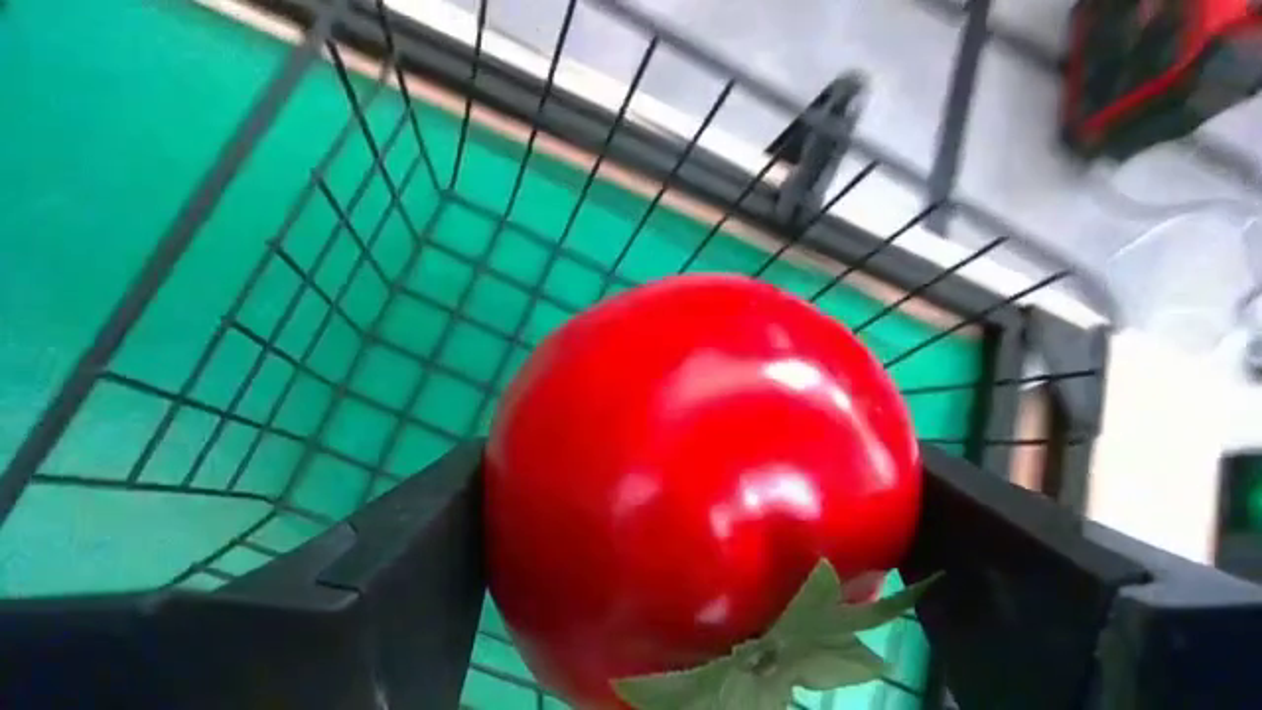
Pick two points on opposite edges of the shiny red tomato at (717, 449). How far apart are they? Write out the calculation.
Physical size ≈ 6.2 cm
Edge pixels: (490, 572), (879, 363)
Size in the image = √((879 − 490)² + (572 − 363)²) = 442 px
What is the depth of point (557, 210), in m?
0.32
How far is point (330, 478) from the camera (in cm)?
27.0
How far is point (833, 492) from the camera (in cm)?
7.8
